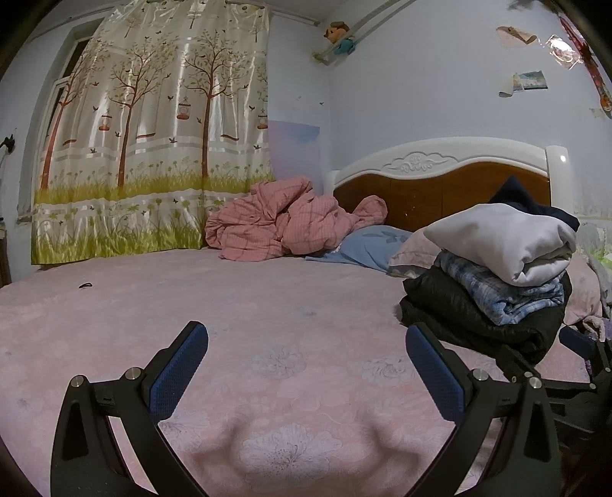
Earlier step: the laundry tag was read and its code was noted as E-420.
Which one is closer up, the curtain at (x=153, y=153) or the spot at (x=249, y=306)? -> spot at (x=249, y=306)
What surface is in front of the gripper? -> It is a bed covered with a pale pink floral sheet.
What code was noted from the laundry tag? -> E-420
Which is the far one, the spot at pixel (x=172, y=246) or the spot at pixel (x=285, y=97)? -> spot at pixel (x=285, y=97)
Estimate the true distance between the spot at pixel (x=486, y=315) and the spot at (x=249, y=306). Measure in mm. A rough figure will do. Just the number. -> 432
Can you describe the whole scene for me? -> This is a bedroom with a large bed covered in a pink floral sheet, with a pile of folded clothes on the right and a crumpled pink blanket near the far corner. A curtain printed with trees and birdcages hangs on the left, and the headboard is white and brown. Black gripper jaws with blue pads show at the bottom of the view.
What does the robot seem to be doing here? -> Folding and stacking clothes
Can you tell how far the spot at pixel (x=354, y=221) is from the camera? Measure in mm. A rough figure will do. Just the number. -> 1019
